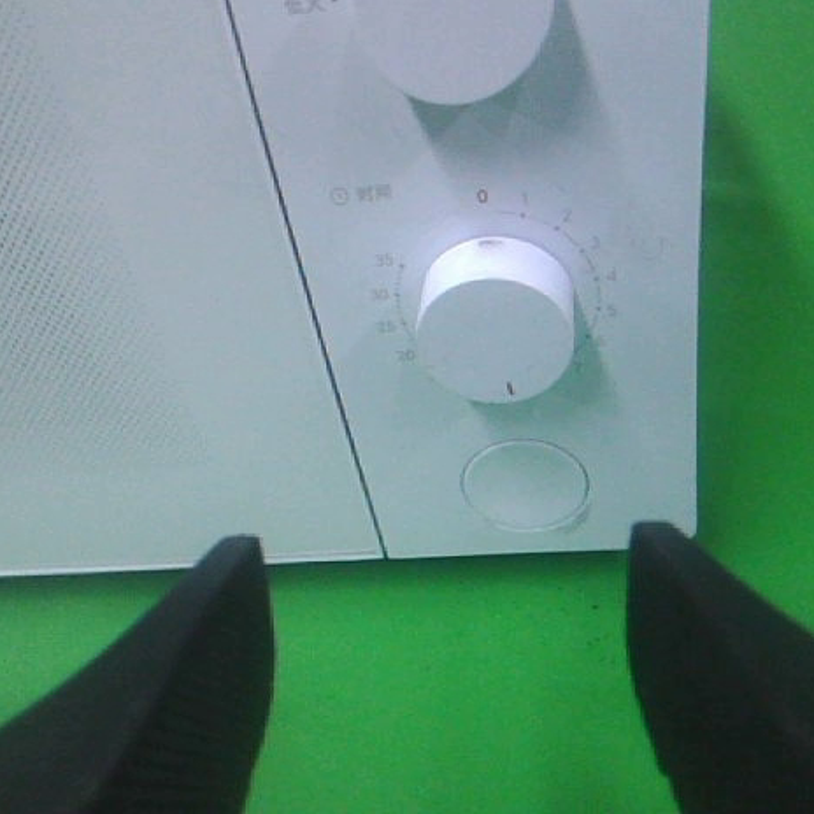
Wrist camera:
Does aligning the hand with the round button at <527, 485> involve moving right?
yes
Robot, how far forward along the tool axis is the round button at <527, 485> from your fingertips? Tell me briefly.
Estimated 4.5 inches.
